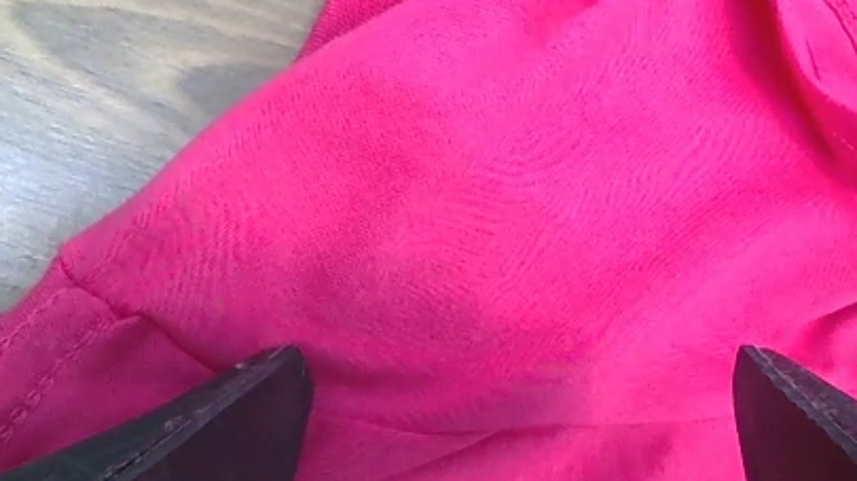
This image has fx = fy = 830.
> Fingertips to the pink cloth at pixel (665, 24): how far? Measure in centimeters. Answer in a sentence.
Right now, the pink cloth at pixel (665, 24) is 8.9 cm from the gripper tips.
